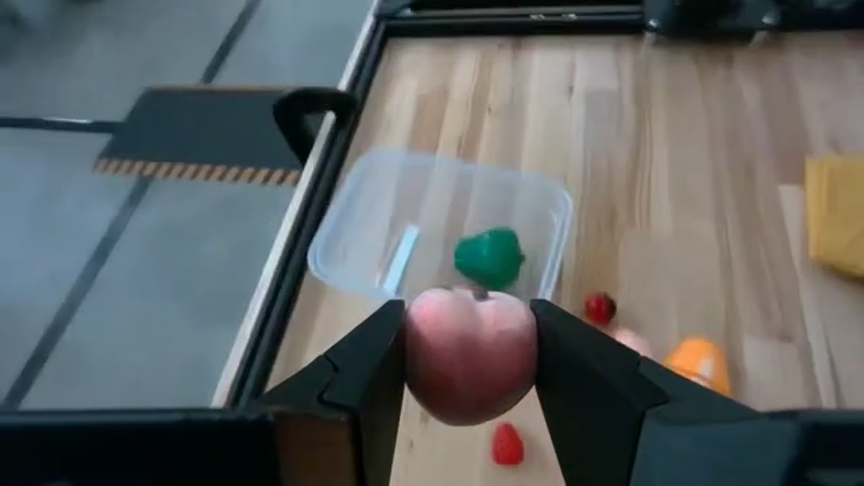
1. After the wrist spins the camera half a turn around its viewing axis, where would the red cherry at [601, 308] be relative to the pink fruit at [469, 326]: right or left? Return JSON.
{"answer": "left"}
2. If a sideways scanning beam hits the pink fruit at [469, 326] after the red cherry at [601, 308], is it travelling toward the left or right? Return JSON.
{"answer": "left"}
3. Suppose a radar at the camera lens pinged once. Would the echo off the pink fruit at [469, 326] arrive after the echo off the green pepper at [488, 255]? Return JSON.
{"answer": "no"}
